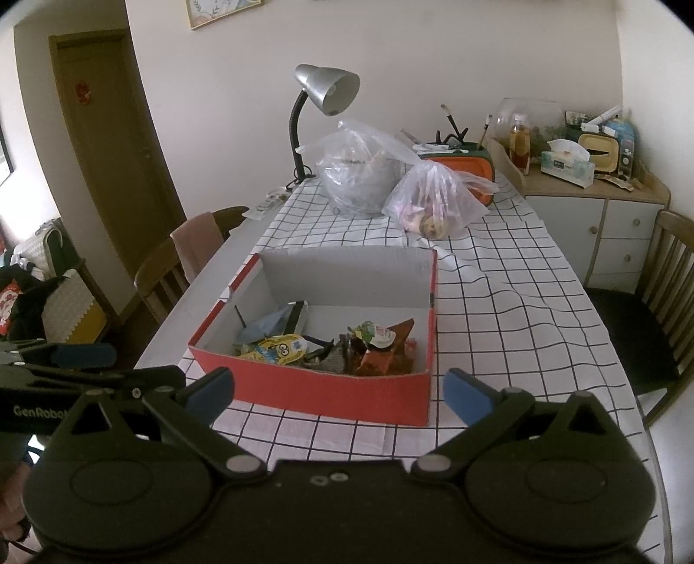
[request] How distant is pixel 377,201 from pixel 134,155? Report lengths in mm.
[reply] 2291
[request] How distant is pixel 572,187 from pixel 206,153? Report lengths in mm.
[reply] 1287
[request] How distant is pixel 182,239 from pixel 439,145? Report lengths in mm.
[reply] 756
